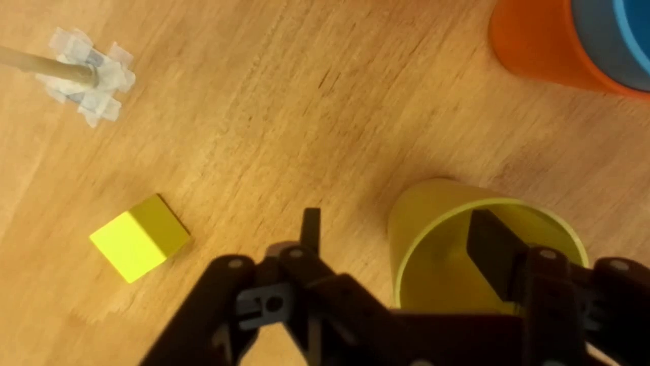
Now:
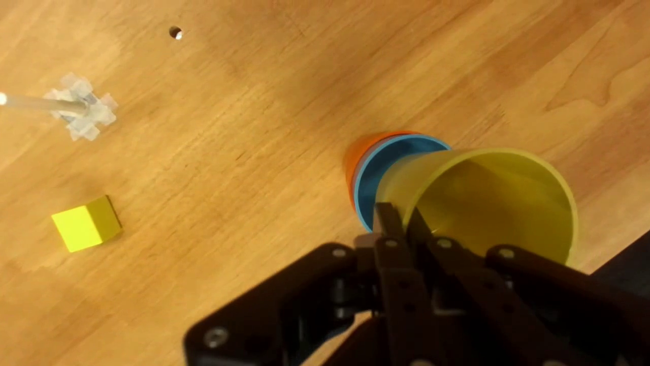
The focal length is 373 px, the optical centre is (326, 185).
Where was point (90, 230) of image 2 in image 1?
[146, 246]
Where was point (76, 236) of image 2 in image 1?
[131, 258]
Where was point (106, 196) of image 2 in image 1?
[158, 195]
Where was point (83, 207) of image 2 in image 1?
[126, 215]
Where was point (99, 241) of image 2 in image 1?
[162, 258]
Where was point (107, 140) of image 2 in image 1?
[135, 113]
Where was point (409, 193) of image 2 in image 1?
moved
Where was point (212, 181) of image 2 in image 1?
[293, 132]
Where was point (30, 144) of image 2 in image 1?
[43, 149]
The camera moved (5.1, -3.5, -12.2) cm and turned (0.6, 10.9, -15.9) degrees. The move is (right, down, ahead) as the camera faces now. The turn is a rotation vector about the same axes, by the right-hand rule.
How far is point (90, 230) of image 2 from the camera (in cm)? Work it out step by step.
Match in image 1: (146, 246)
Lens distortion: small
With the camera's turn undone = (146, 246) rotated by (-0.6, -10.9, 15.9) degrees = (37, 189)
Parallax in x = 37 - 90 = -53 px
Pixels from centre = 37 - 326 = -289 px
Depth = (focal length × move right - pixels from centre × move ahead) / parallax = (373 × 5.1 - (-289) × (-12.2)) / (-53) = (1902.3 - 3525.8) / (-53) = -1623.5 / (-53) = 30.6 cm
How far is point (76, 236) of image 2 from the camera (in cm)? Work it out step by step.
Match in image 1: (131, 258)
Lens distortion: small
With the camera's turn undone = (131, 258) rotated by (-0.6, -10.9, 15.9) degrees = (14, 198)
Parallax in x = 14 - 76 = -62 px
Pixels from centre = 14 - 326 = -312 px
Depth = (focal length × move right - pixels from centre × move ahead) / parallax = (373 × 5.1 - (-312) × (-12.2)) / (-62) = (1902.3 - 3806.4) / (-62) = -1904.1 / (-62) = 30.7 cm
